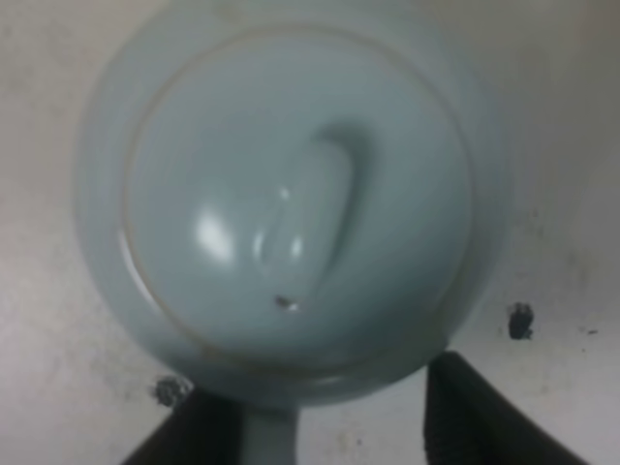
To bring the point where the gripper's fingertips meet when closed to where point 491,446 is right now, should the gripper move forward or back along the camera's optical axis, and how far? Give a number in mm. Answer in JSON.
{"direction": "back", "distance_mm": 31}

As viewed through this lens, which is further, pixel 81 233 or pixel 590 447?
pixel 590 447

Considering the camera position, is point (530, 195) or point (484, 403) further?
point (530, 195)

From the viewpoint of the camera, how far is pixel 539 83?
15.4 cm

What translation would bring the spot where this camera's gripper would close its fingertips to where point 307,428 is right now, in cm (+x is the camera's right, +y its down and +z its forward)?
(-0.5, 2.4, 4.7)

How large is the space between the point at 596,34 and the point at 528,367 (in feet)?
0.30

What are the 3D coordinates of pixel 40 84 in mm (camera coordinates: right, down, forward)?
(-66, -37, 145)

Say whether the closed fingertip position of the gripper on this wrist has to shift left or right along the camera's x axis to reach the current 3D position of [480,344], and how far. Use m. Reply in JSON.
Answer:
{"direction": "right", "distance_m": 0.044}

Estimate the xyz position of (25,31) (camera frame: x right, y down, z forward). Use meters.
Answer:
(-0.068, -0.050, 0.142)

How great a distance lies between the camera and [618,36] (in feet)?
0.50

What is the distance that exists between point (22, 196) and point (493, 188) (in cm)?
12.1

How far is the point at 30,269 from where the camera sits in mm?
153

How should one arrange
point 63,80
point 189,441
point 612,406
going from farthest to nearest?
point 612,406 > point 63,80 > point 189,441

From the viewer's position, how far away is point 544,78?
6.04 inches

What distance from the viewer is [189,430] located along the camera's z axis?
0.09m

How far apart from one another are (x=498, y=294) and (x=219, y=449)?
0.310 feet

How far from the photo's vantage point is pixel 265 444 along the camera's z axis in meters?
0.16

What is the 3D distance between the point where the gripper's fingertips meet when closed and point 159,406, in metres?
0.07

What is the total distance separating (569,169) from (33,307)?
0.15 m

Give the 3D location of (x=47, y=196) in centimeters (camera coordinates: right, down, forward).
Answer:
(-6.6, -1.0, 15.0)

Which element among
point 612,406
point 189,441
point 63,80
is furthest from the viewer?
point 612,406

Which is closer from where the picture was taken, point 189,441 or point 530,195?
point 189,441

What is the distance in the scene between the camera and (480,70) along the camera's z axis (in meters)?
0.15

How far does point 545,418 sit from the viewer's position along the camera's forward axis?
17.0 centimetres

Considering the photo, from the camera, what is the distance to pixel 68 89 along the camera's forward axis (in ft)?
0.48

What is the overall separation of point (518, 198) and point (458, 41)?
0.146 ft

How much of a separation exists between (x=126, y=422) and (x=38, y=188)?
2.66 inches
